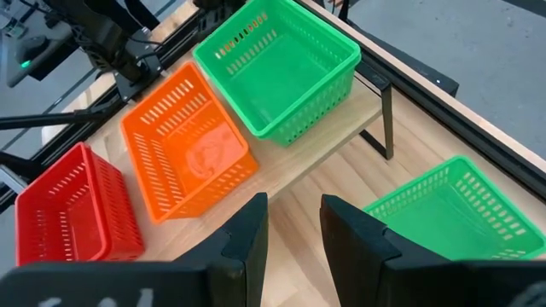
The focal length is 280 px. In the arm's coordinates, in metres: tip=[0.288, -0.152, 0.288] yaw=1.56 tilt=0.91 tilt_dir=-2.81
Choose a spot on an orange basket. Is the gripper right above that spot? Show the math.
Orange basket: pixel (192, 159)
Spot straight below the gripper: (370, 268)
Error right in the image ≈ -0.178 m
Error up in the image ≈ 0.120 m
Image right, in the arm's axes = (cos(yaw), sin(yaw)) = (cos(1.56), sin(1.56)) = (0.011, 1.000)
Image up, in the arm's axes = (-sin(yaw), cos(yaw)) = (-1.000, 0.011)
Move = error right × image right + error up × image up = -0.178 × (0.011, 1.000) + 0.120 × (-1.000, 0.011) = (-0.122, -0.177) m
New position = tip + move = (0.288, -0.152) + (-0.122, -0.177) = (0.166, -0.329) m
Distance to move = √((-0.122)² + (-0.177)²) = 0.215 m
Lined up (within 0.02 m)? 0.215 ≥ 0.02, so no
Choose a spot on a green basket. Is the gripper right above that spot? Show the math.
Green basket: pixel (277, 60)
Spot straight below the gripper: (370, 268)
Error right in the image ≈ -0.056 m
Error up in the image ≈ 0.220 m
Image right, in the arm's axes = (cos(yaw), sin(yaw)) = (cos(1.56), sin(1.56)) = (0.011, 1.000)
Image up, in the arm's axes = (-sin(yaw), cos(yaw)) = (-1.000, 0.011)
Move = error right × image right + error up × image up = -0.056 × (0.011, 1.000) + 0.220 × (-1.000, 0.011) = (-0.221, -0.054) m
New position = tip + move = (0.288, -0.152) + (-0.221, -0.054) = (0.067, -0.206) m
Distance to move = √((-0.221)² + (-0.054)²) = 0.228 m
Lined up (within 0.02 m)? 0.228 ≥ 0.02, so no
